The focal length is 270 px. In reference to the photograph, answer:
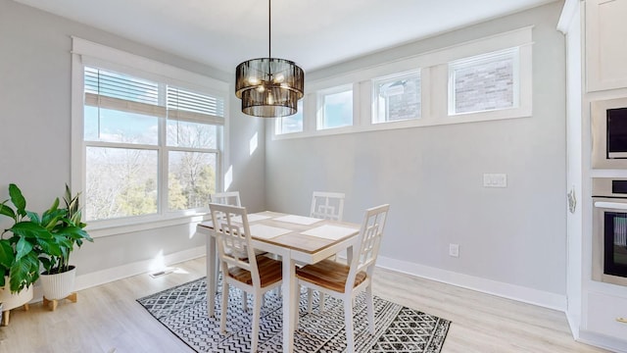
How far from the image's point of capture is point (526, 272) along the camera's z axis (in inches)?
99.1

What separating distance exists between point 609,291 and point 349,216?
2.39 m

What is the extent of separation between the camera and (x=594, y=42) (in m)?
1.75

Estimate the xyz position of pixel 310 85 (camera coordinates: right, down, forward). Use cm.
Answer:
(-5, -135, 405)

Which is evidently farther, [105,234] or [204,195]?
[204,195]

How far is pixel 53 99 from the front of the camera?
2596 millimetres

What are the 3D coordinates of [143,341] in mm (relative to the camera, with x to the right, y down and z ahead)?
(-1204, 1169, 1926)

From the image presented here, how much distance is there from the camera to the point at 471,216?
9.16ft

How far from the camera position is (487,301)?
8.24ft

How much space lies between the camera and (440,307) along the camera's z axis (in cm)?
240

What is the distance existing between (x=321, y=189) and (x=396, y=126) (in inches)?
53.1

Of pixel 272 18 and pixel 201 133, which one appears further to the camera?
pixel 201 133

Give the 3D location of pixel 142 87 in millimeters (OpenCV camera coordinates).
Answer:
(-2025, -1050, 3221)

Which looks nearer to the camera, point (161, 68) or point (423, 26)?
point (423, 26)

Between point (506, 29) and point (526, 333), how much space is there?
2.63 metres

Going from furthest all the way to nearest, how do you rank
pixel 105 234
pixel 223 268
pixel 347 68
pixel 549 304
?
1. pixel 347 68
2. pixel 105 234
3. pixel 549 304
4. pixel 223 268

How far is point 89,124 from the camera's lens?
2.85 m

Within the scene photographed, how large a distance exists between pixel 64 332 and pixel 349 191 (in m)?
3.00

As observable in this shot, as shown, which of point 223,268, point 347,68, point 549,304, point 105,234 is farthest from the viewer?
point 347,68

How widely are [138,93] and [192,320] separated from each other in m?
2.58

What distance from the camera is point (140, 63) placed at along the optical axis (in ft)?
10.3

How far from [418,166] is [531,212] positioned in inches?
43.2

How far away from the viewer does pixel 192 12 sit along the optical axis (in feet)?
8.17
